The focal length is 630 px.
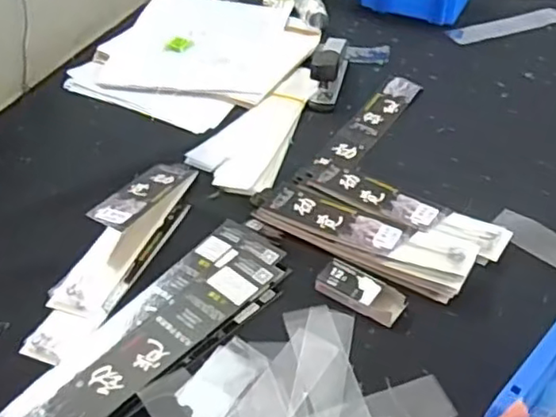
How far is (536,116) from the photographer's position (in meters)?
0.742

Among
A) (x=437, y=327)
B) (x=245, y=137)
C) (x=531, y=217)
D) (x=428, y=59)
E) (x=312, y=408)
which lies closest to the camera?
(x=312, y=408)

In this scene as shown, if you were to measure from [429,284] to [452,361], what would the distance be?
0.072 metres

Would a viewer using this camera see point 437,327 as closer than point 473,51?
Yes

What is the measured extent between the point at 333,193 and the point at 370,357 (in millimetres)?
187

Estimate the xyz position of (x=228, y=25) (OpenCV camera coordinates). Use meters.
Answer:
(-0.068, -0.250, 0.875)

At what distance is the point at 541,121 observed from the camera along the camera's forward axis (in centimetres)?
73.7

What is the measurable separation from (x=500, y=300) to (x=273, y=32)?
19.29 inches

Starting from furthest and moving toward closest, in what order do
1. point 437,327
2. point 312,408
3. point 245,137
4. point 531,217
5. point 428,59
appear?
1. point 428,59
2. point 245,137
3. point 531,217
4. point 437,327
5. point 312,408

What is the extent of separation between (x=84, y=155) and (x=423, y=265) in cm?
37.4

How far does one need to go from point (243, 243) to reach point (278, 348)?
0.370 feet

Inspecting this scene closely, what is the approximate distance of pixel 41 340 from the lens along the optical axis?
522 mm

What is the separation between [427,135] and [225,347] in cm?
35.4

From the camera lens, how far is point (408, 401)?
1.573 feet

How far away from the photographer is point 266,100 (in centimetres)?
75.7

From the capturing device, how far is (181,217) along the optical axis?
2.052 feet

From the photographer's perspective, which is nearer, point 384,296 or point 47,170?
point 384,296

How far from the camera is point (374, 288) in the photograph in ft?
1.783

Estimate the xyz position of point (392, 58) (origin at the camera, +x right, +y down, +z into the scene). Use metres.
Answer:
(0.153, -0.201, 0.842)

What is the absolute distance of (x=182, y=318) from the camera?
52.6 cm

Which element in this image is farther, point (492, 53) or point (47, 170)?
point (492, 53)

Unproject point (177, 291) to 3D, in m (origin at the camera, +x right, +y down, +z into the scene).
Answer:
(-0.086, 0.071, 0.545)

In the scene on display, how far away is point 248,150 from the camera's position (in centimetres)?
69.7
